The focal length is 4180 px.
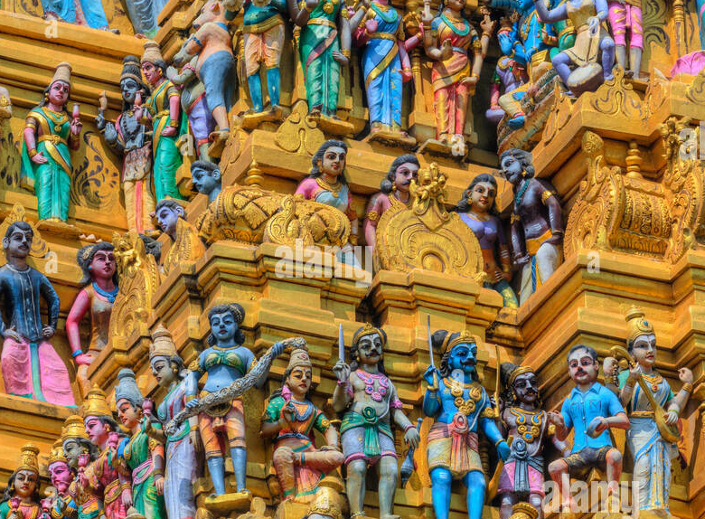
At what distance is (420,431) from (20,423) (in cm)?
491

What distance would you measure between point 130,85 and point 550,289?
5811 millimetres

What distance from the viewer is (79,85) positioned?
4122 cm

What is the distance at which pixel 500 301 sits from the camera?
120 feet

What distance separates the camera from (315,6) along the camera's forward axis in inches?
1491

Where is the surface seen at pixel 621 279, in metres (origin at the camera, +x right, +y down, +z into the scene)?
(2.31, 0.18, 36.02)

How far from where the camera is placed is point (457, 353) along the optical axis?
35.6 meters

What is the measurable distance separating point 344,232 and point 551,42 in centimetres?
320

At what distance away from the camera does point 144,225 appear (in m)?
39.9

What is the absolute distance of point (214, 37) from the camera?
38.3 meters

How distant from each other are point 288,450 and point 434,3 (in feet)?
20.7

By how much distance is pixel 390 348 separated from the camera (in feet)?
117

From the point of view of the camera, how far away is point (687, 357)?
35451 millimetres

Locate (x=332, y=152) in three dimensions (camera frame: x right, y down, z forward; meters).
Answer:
(-0.18, -0.94, 36.64)

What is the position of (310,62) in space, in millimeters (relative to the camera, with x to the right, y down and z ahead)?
(-380, -1777, 37833)

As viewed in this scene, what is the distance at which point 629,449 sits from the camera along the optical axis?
34.8 m

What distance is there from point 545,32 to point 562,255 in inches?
94.7

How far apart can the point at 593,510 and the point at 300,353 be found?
2750 mm

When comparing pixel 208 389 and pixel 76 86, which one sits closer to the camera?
pixel 208 389
